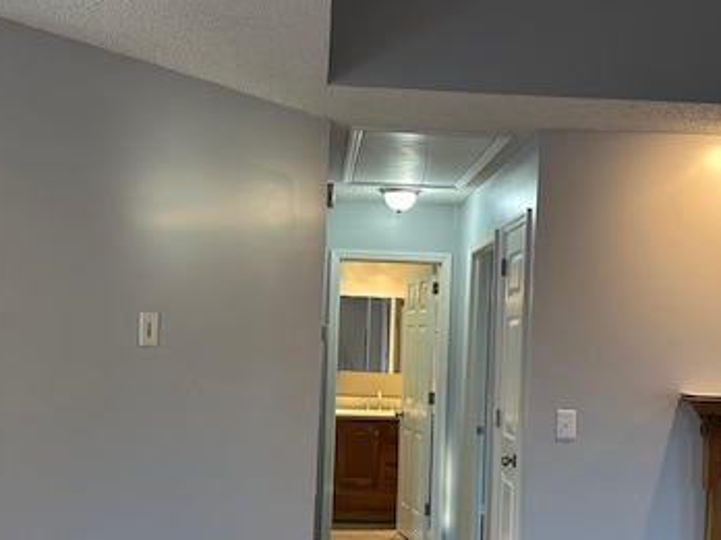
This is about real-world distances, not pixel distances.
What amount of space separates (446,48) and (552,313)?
1.16m

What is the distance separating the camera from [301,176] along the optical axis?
3721 mm

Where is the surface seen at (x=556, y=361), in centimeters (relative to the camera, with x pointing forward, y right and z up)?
(377, 81, -38)

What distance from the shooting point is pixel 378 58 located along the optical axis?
10.9 feet

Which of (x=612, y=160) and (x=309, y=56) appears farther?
(x=612, y=160)

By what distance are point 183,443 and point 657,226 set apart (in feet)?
6.87

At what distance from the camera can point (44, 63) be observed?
9.55 feet

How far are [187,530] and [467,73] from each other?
192 centimetres

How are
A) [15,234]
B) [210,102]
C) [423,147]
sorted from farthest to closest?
[423,147] > [210,102] > [15,234]

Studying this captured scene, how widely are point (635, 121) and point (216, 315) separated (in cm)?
180

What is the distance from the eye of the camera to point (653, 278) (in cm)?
379

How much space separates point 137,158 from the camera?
315cm

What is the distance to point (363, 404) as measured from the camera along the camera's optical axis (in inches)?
302

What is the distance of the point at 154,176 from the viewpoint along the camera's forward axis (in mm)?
3196

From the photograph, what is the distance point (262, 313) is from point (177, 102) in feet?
2.74

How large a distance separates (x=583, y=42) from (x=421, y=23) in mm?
597

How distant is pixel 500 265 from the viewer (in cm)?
458

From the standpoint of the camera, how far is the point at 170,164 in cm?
325

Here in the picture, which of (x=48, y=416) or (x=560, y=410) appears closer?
(x=48, y=416)

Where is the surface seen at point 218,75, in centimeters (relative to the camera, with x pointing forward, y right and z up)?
(329, -50, 68)

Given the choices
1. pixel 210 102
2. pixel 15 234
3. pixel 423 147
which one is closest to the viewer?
pixel 15 234

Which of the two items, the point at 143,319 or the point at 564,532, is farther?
the point at 564,532

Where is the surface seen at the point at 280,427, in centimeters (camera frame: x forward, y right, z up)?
(357, -31, -62)
